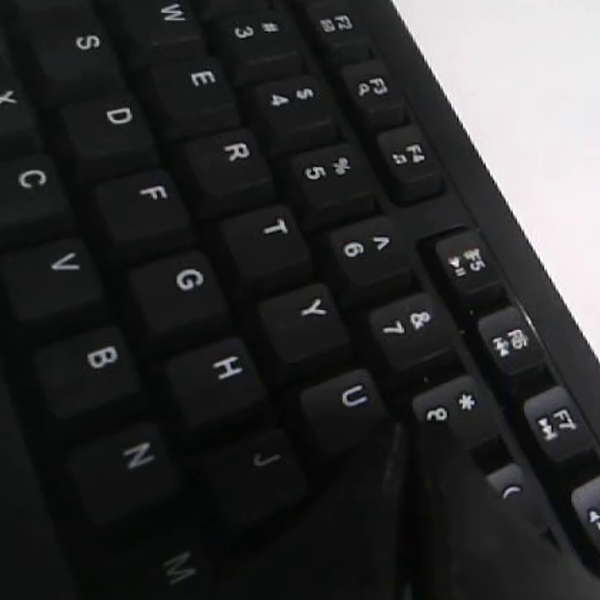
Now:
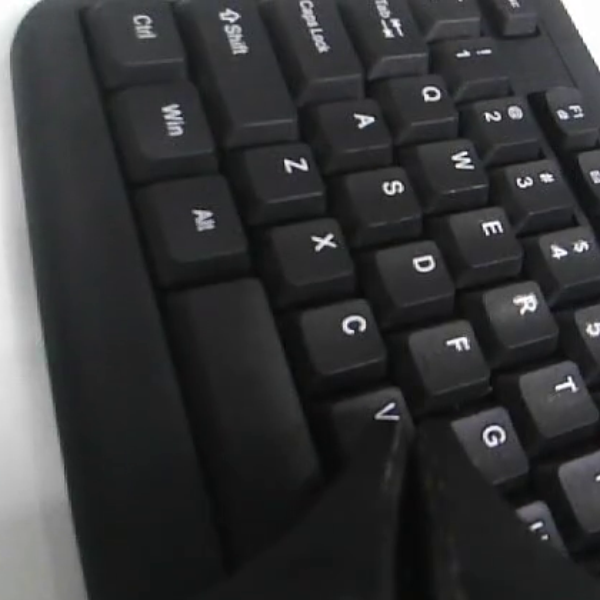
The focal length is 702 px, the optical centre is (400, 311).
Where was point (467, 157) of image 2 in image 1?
[177, 8]
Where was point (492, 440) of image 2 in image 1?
[184, 283]
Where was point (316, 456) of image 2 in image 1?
out of view
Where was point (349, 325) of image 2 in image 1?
[23, 178]
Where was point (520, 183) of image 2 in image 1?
[238, 33]
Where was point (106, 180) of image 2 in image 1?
out of view
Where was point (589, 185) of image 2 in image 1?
[318, 32]
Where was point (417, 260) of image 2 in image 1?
[110, 112]
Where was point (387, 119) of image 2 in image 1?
out of view
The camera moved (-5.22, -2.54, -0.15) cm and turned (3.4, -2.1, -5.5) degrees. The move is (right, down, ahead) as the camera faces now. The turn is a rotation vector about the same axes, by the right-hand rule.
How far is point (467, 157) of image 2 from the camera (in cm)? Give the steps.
In image 1: (177, 8)
Lens distortion: small
Without the rotation = (177, 8) rotated by (-3.4, 2.1, 5.5) degrees = (237, 41)
Shift in x = 237 - 467 = -230 px
Pixels from centre = 237 - 400 = -163 px
Depth = (focal length * move right - pixels from centre * move ahead) / shift = (702 * (-5.22) - (-163) * (-0.15)) / (-230) = (-3664.44 - 24.45) / (-230) = -3688.89 / (-230) = 16.0 cm
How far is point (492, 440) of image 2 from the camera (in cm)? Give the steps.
In image 1: (184, 283)
Lens distortion: small
Without the rotation = (184, 283) rotated by (-3.4, 2.1, 5.5) degrees = (214, 306)
Shift in x = 214 - 492 = -278 px
Pixels from centre = 214 - 400 = -186 px
Depth = (focal length * move right - pixels from centre * move ahead) / shift = (702 * (-5.22) - (-186) * (-0.15)) / (-278) = (-3664.44 - 27.9) / (-278) = -3692.34 / (-278) = 13.3 cm
